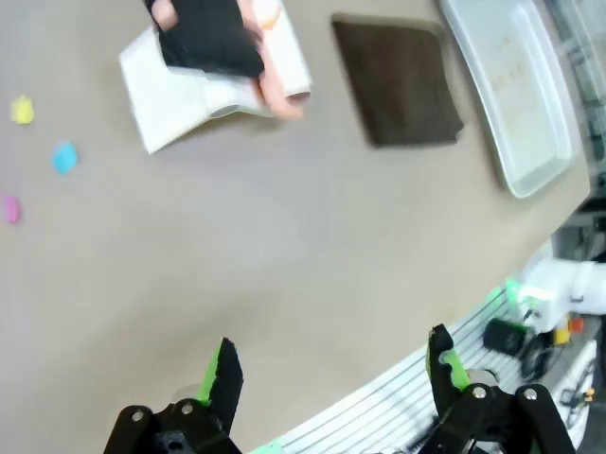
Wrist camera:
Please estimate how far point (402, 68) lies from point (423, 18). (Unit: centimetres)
11.7 centimetres
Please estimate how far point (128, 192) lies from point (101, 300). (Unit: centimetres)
10.4 centimetres
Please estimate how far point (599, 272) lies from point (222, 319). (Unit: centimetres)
75.7 centimetres
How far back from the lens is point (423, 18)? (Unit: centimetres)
40.7 centimetres
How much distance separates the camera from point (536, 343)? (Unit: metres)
0.721 metres
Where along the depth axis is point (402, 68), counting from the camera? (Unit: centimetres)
38.4 centimetres
